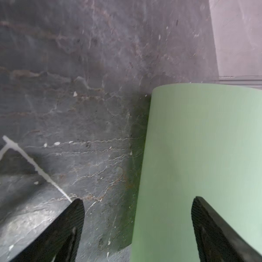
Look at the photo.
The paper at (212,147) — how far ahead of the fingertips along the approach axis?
2.4 cm

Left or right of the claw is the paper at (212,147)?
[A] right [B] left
[A]

